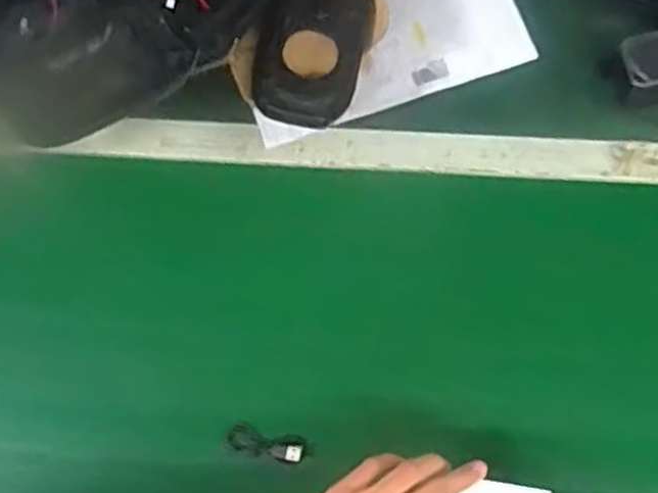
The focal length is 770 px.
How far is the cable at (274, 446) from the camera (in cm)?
70.8
